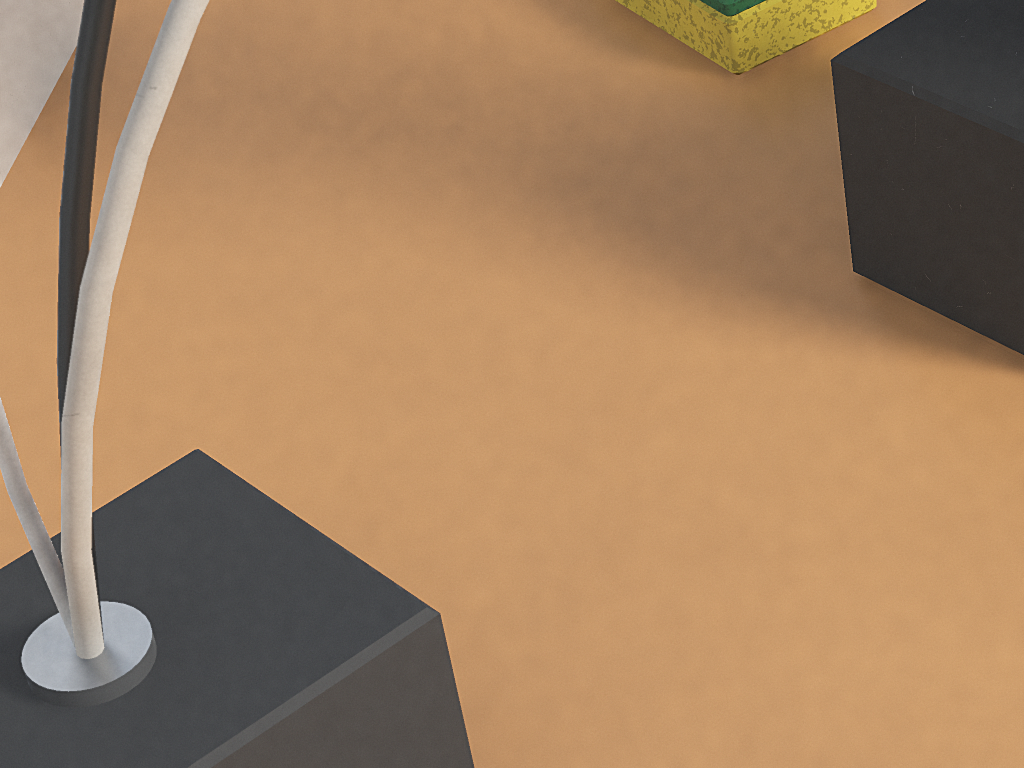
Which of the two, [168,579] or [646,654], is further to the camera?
[646,654]

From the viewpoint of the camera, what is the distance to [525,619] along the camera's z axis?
795 mm

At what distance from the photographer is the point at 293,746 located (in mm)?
683

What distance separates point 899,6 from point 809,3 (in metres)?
0.036

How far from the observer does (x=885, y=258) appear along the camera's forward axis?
0.876 meters

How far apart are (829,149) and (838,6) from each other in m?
0.071

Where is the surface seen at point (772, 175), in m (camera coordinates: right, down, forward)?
(0.079, -0.063, 0.942)

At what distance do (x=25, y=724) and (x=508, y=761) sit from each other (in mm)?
128

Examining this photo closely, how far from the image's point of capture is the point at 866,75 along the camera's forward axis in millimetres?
841

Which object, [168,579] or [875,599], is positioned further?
[875,599]

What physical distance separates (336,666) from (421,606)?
25 mm

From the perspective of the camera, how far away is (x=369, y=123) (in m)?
1.002

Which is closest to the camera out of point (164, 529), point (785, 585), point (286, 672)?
point (286, 672)

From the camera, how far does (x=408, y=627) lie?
694 millimetres

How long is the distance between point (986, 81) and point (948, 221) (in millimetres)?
42

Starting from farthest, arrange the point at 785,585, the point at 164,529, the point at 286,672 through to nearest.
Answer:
1. the point at 785,585
2. the point at 164,529
3. the point at 286,672

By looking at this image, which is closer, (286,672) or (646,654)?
(286,672)

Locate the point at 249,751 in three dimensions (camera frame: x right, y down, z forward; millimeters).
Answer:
(-57, 80, 675)

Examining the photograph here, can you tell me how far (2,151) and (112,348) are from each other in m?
0.118

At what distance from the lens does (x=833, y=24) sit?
39.41 inches

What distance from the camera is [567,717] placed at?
2.504ft

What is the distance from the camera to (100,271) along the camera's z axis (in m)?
0.610

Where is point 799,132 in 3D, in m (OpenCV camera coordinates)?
(0.089, -0.078, 0.959)
